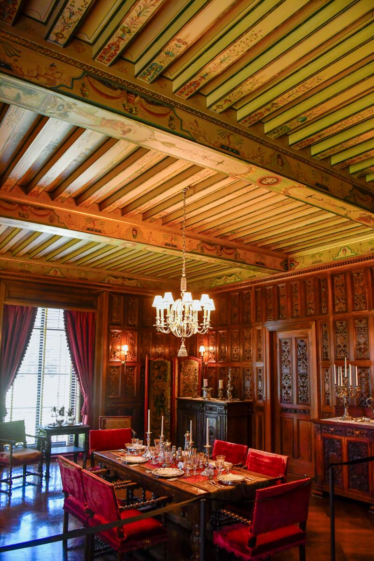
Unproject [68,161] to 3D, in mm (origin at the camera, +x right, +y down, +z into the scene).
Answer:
(-1133, -1138, 4340)

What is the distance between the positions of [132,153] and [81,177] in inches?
29.7

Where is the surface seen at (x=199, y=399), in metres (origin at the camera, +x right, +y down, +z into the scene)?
(0.24, 2.25, 8.56)

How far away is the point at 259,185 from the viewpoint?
4180 millimetres

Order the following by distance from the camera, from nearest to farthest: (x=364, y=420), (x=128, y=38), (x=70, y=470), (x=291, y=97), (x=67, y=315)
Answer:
(x=128, y=38) → (x=291, y=97) → (x=70, y=470) → (x=364, y=420) → (x=67, y=315)

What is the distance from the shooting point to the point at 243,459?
5215 millimetres

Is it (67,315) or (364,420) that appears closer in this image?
(364,420)

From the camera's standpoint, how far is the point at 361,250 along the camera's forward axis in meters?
6.69

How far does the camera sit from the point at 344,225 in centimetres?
608

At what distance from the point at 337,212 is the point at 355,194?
27 centimetres

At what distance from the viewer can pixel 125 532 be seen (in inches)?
143

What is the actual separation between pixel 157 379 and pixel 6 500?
3888 millimetres

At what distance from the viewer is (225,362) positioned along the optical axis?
29.2ft

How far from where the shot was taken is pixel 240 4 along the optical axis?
8.13ft

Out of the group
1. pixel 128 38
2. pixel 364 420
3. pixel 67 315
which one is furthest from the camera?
pixel 67 315

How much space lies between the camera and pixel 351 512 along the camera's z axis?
5.62m

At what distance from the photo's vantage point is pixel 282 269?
25.2 ft

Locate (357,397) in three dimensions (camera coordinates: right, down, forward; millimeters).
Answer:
(2434, 1662, 6465)

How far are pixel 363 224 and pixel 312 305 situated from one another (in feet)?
7.42

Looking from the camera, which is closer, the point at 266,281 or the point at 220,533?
the point at 220,533

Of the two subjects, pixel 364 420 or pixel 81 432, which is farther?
pixel 81 432

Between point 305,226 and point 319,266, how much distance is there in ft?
3.98

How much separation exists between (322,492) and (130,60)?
6.00 metres
